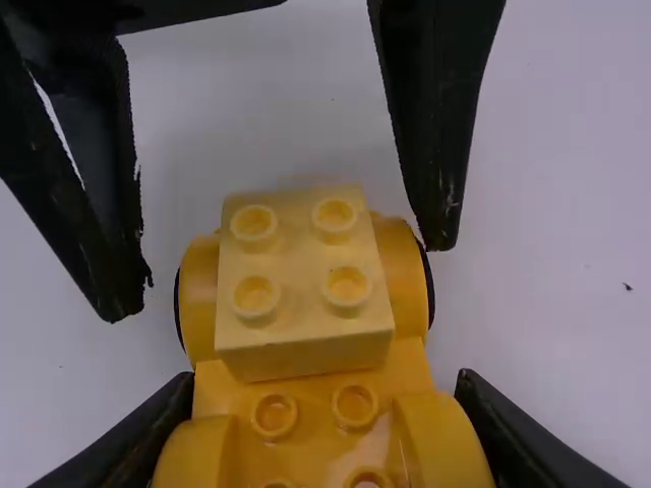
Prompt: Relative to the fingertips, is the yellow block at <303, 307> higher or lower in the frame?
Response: The yellow block at <303, 307> is higher in the frame.

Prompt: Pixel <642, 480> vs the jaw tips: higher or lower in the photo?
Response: In the photo, pixel <642, 480> appears lower than the jaw tips.

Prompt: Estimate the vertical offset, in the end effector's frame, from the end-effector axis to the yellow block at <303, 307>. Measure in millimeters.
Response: Shift 29 mm up to line up.

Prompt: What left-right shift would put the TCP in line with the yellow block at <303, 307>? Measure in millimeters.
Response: Looks like 5 mm to the left.

